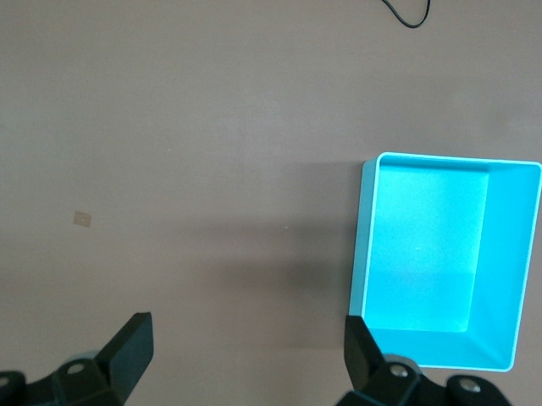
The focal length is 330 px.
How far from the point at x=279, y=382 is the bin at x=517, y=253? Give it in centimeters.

About 45.1 centimeters apart.

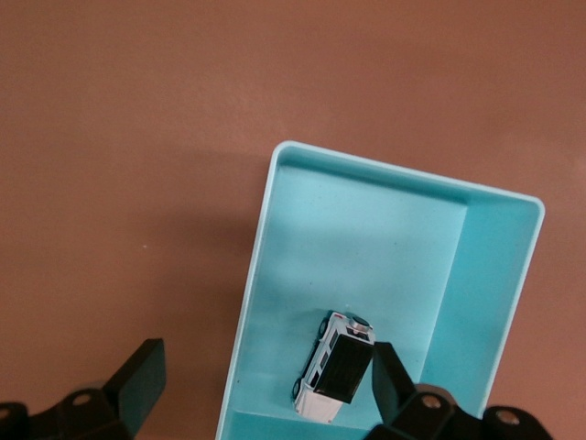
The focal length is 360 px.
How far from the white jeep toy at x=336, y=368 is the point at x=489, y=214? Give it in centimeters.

About 22.2 centimeters apart.

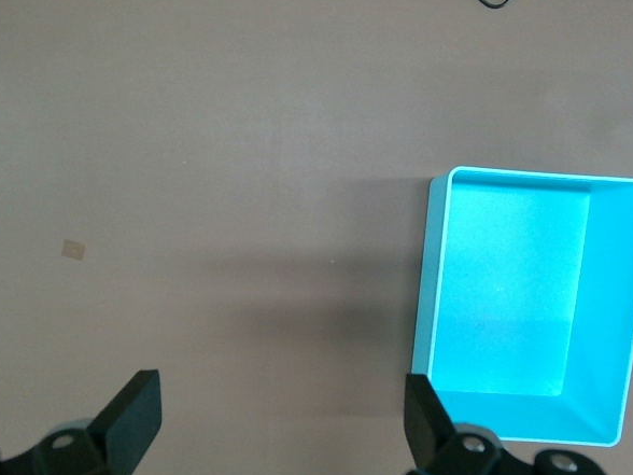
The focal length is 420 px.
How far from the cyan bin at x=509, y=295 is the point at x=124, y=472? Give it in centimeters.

About 55.8 centimeters apart.

